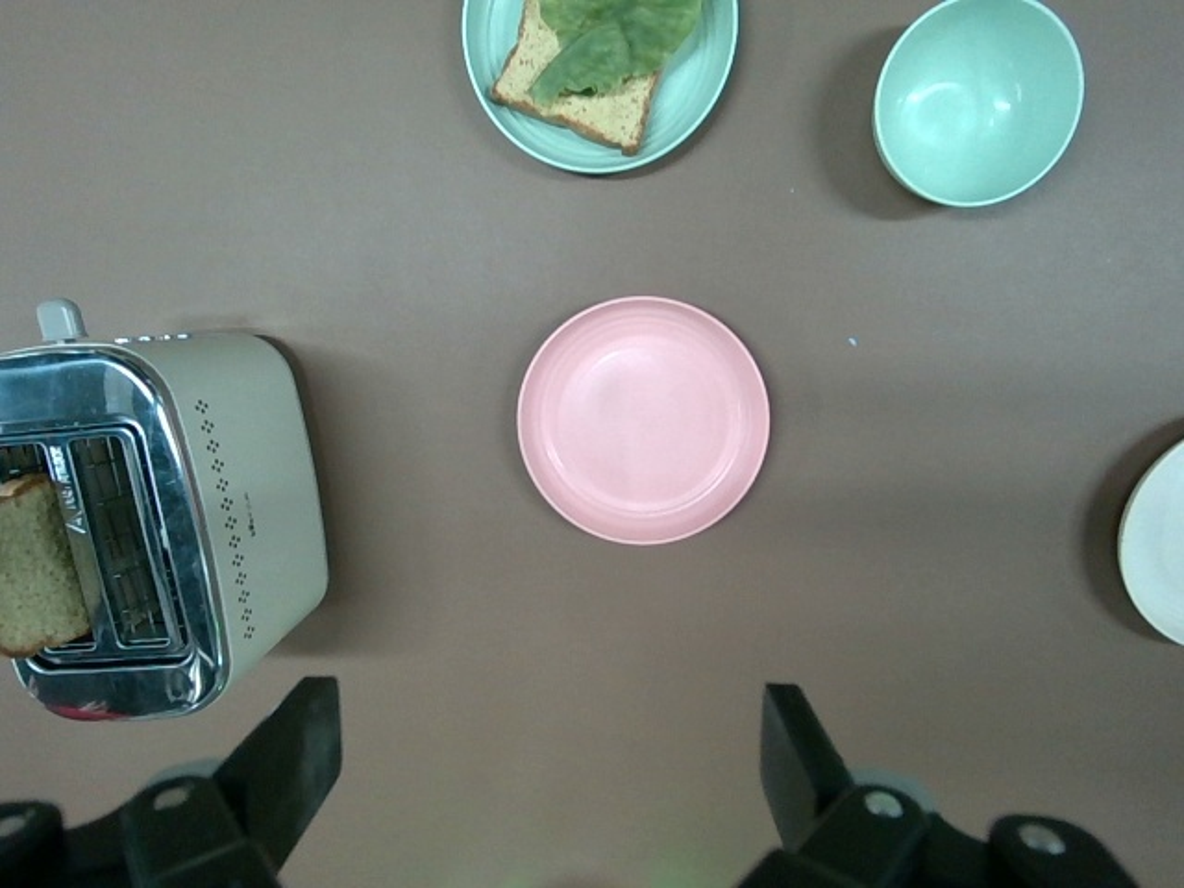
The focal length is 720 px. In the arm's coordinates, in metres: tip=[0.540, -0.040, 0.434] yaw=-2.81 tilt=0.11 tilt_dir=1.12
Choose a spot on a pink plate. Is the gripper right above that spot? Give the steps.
Pink plate: at (642, 402)
Spot straight below the gripper: (625, 441)
Offset right in the image ≈ 0.014 m
Offset up in the image ≈ 0.032 m
Image right, in the arm's axes = (cos(yaw), sin(yaw)) = (cos(-2.81), sin(-2.81)) = (-0.946, -0.326)
Image up, in the arm's axes = (-sin(yaw), cos(yaw)) = (0.326, -0.946)
Move = offset right × image right + offset up × image up = 0.014 × (-0.946, -0.326) + 0.032 × (0.326, -0.946) = (-0.003, -0.035) m
Target = tip + move = (0.540, -0.040) + (-0.003, -0.035) = (0.537, -0.075) m
Distance to move = √((-0.003)² + (-0.035)²) = 0.035 m
Lined up (within 0.02 m)? 0.035 ≥ 0.02, so no
